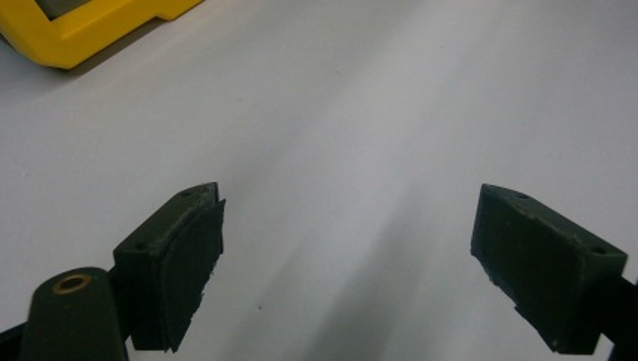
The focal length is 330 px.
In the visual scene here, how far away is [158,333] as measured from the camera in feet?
0.223

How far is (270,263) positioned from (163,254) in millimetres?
78

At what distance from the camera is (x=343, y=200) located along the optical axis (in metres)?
0.156

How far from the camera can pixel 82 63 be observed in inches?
7.52

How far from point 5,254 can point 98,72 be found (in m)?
0.107

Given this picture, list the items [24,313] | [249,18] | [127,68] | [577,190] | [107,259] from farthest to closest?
1. [249,18]
2. [127,68]
3. [577,190]
4. [107,259]
5. [24,313]

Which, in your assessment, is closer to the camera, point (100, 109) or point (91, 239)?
point (91, 239)

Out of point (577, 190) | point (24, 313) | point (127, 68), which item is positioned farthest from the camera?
point (127, 68)

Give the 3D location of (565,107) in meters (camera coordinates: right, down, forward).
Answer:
(0.144, -0.043, 0.190)

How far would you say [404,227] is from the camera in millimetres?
150

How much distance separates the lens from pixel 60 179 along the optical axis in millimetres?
155

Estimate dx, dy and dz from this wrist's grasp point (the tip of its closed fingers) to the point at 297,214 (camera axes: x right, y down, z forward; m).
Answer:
(-0.020, 0.008, 0.038)

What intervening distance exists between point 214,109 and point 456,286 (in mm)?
149

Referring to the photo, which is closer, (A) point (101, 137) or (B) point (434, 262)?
(B) point (434, 262)

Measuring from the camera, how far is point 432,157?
17.0 centimetres

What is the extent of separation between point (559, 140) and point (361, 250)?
0.424 feet

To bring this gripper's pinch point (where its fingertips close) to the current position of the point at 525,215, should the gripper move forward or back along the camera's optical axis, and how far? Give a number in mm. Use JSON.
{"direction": "back", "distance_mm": 49}

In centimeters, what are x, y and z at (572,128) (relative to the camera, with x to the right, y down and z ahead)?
(14.3, -3.0, 18.3)

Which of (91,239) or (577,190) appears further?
(577,190)

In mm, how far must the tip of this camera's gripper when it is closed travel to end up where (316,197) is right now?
44

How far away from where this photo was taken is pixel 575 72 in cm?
20.5

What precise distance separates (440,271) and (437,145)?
6.8 cm

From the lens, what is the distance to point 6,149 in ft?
0.531

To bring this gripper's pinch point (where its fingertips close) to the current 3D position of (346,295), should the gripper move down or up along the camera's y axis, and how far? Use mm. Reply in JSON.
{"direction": "down", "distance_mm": 40}

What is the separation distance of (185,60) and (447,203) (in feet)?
0.556

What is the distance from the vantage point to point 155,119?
17.4cm

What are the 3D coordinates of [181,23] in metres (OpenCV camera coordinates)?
(-0.090, -0.103, 0.212)
